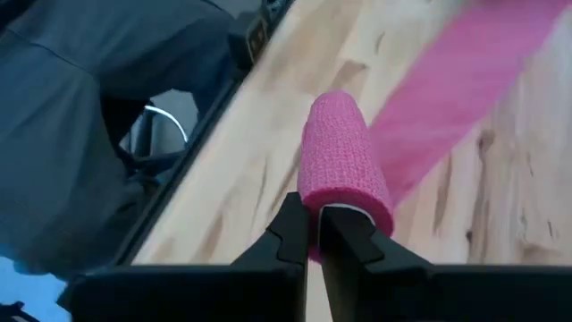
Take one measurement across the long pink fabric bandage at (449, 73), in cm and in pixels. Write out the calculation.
Real size ≈ 10.5 cm
Endpoints: (424, 52), (490, 108)
Size in pixels = sqrt((490 - 424)^2 + (108 - 52)^2) = 87 px
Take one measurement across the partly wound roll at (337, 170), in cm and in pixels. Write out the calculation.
Real size ≈ 2.9 cm
Endpoints: (297, 183), (373, 159)
Size in pixels = sqrt((373 - 297)^2 + (183 - 159)^2) = 80 px
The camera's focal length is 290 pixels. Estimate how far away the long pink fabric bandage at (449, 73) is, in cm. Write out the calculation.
Distance from the camera = focal length * real size / size in pixels = 290 * 10.5 / 87 = 35.0 cm
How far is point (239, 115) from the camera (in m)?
0.341
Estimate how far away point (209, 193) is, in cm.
29.8
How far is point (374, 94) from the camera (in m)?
0.344
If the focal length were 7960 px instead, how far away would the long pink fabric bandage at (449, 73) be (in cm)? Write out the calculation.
Distance from the camera = focal length * real size / size in pixels = 7960 * 10.5 / 87 = 960.7 cm
